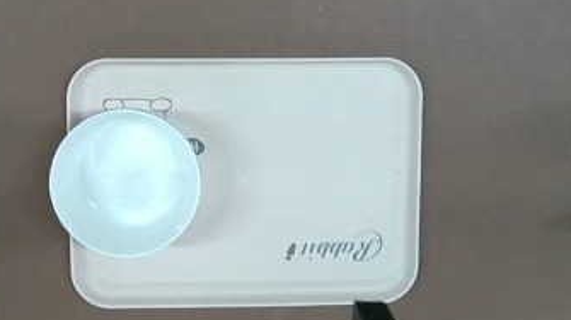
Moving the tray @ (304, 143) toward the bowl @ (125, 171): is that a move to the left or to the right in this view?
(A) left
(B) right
A
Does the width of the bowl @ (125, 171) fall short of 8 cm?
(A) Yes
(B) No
B
